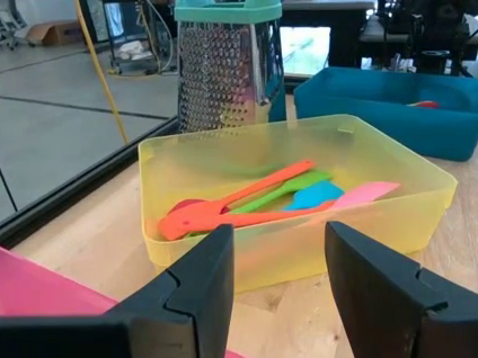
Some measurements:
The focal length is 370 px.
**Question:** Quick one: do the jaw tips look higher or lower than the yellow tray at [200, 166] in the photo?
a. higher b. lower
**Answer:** b

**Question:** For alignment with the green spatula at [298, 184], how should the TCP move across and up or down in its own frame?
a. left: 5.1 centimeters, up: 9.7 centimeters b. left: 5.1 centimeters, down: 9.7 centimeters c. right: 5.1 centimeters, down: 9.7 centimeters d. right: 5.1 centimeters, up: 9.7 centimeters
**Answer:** c

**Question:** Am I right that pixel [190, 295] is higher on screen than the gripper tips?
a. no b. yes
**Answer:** a

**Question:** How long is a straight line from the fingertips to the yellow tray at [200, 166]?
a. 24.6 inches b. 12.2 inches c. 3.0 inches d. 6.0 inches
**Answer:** b

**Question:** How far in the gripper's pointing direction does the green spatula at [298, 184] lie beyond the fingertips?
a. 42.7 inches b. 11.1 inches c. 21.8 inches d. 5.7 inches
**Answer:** b

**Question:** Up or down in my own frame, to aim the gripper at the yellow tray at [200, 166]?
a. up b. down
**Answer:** b

